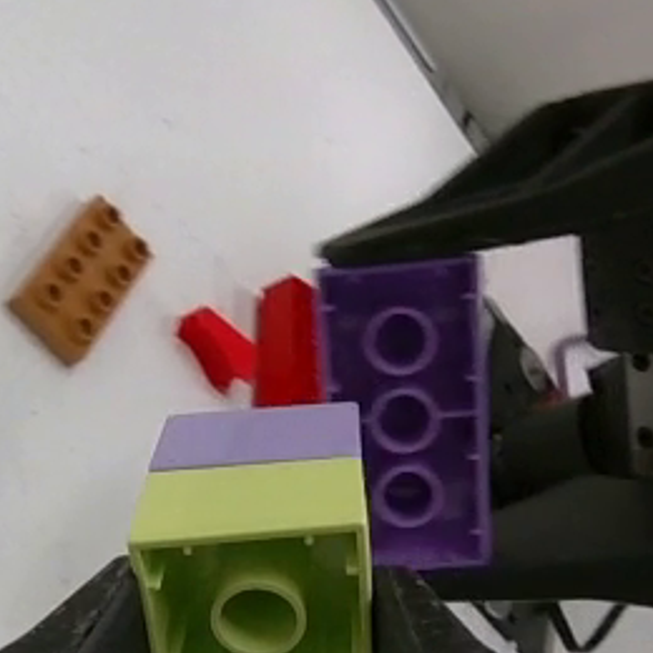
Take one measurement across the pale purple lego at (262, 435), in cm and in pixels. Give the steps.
Physical size ≈ 3.2 cm
Endpoints: (157, 443), (358, 429)
Size in pixels = √((358 - 157)² + (443 - 429)²) = 201 px
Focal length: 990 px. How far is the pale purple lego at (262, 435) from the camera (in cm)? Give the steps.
Distance = focal length · physical size / size in pixels = 990 · 3.2 / 201 = 15.8 cm
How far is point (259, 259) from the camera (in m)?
0.449
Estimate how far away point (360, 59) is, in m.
0.568
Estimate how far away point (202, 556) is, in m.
0.139
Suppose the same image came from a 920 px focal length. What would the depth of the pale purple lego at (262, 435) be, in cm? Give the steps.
Distance = focal length · physical size / size in pixels = 920 · 3.2 / 201 = 14.6 cm
